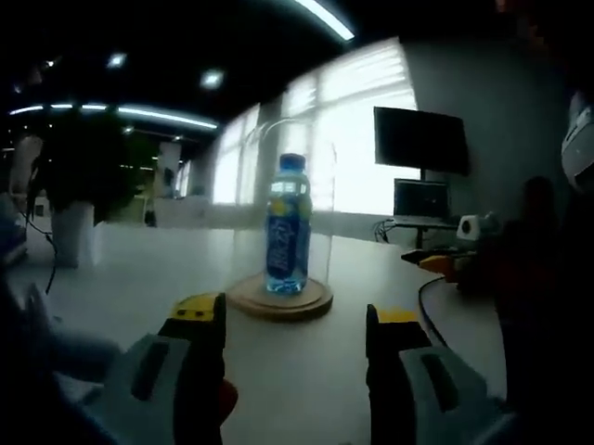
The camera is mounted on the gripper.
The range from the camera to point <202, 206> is 2169 millimetres.
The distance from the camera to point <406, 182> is 1043 millimetres.
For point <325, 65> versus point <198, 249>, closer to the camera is point <198, 249>.
